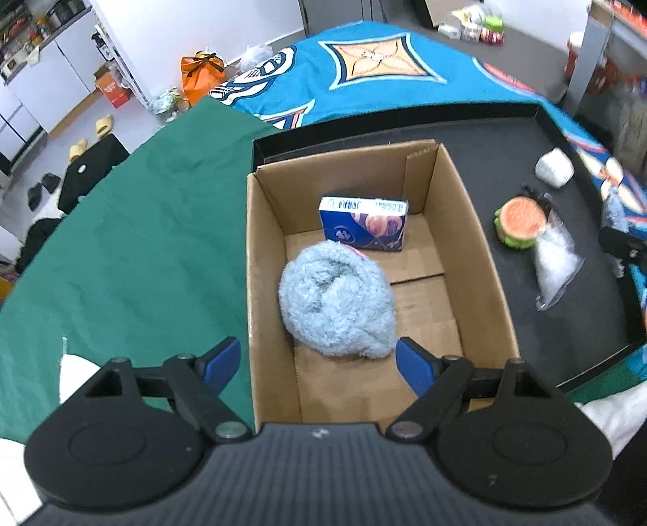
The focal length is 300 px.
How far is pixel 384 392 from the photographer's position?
227mm

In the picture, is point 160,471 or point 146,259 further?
point 146,259

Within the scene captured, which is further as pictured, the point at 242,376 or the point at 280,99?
the point at 280,99

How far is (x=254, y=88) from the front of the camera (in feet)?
1.46

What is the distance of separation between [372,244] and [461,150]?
0.19m

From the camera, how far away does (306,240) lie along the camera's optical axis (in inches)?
11.52

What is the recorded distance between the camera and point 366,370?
23.6cm

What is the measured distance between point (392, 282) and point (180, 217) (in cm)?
27.1

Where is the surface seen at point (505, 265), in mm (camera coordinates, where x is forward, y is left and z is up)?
(260, -187, 4)

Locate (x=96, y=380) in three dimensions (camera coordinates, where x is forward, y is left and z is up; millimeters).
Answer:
(69, 69, -34)

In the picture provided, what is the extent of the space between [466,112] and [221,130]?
35.4 cm

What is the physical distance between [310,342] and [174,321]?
0.592 ft

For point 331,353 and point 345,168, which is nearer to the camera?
point 331,353

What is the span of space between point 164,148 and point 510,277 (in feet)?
1.70

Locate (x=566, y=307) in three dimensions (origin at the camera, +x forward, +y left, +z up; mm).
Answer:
(230, -255, -40)

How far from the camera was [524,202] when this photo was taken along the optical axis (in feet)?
0.82

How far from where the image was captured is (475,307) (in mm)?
194

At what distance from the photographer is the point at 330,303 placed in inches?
7.85

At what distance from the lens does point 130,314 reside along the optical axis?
312mm

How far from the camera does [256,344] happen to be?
16.8 cm

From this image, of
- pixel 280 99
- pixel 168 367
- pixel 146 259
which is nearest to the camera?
pixel 168 367

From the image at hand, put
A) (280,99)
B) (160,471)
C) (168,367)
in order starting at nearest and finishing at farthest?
1. (160,471)
2. (168,367)
3. (280,99)

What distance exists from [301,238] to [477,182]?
0.690 feet
